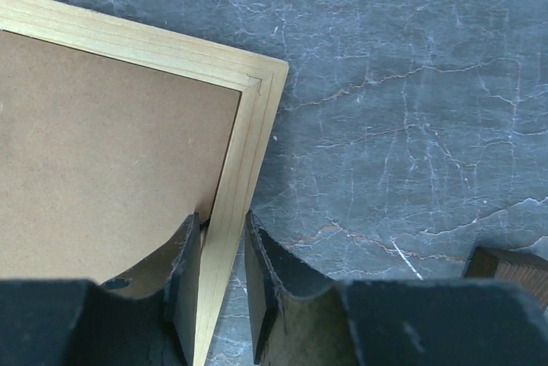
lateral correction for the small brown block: Right.
